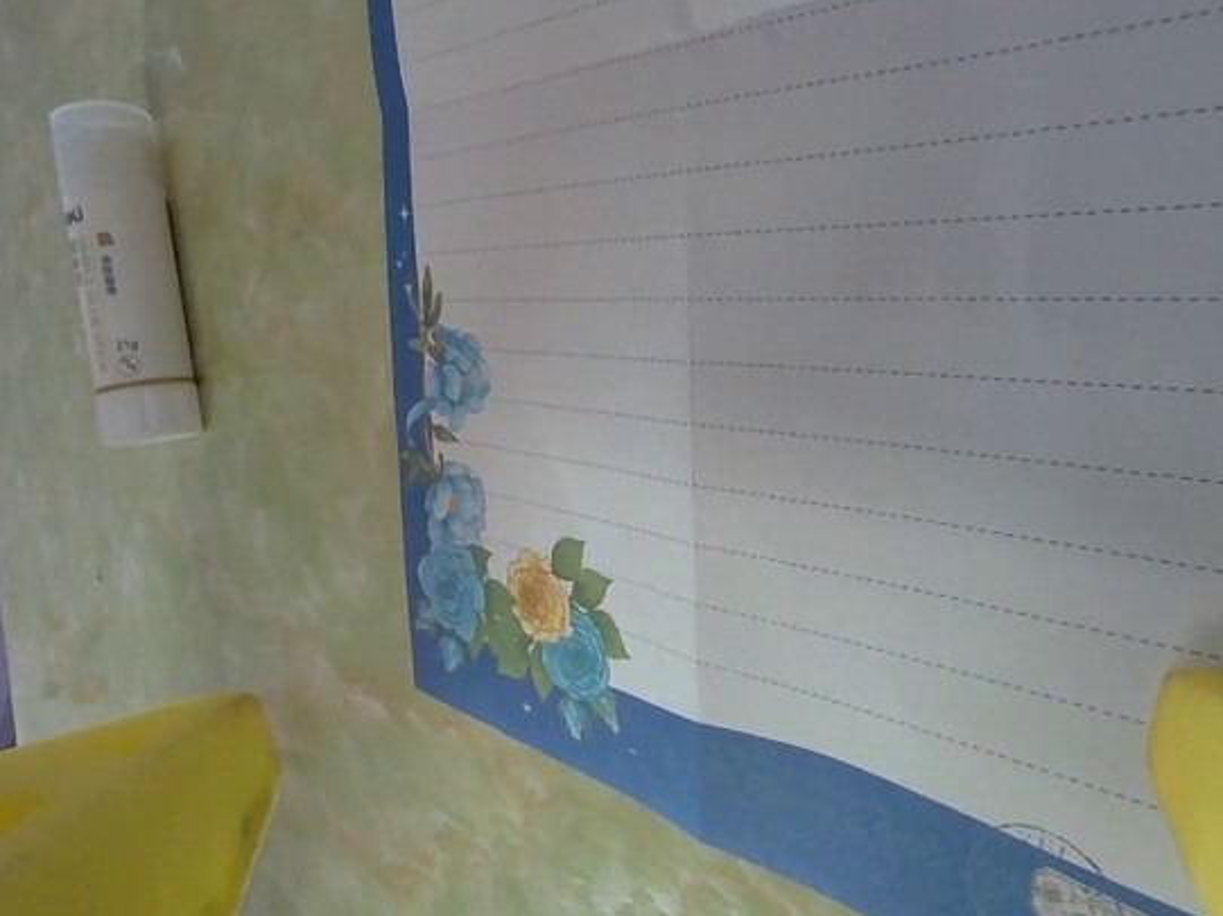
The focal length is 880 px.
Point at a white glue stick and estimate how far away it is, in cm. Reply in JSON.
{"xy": [107, 152], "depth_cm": 24.7}
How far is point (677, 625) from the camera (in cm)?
14.2
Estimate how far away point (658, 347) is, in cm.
13.9
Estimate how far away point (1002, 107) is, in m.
0.100
